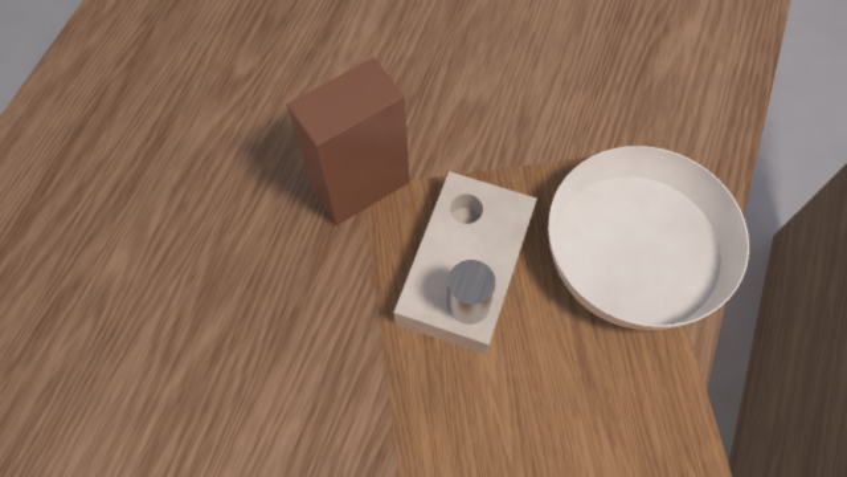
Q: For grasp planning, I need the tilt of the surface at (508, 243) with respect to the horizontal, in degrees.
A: 0
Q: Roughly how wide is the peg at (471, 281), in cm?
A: 3
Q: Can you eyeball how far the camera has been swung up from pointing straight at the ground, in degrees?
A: 24
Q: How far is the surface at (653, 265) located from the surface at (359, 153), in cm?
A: 24
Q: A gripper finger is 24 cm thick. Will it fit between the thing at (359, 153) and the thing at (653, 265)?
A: Nope.
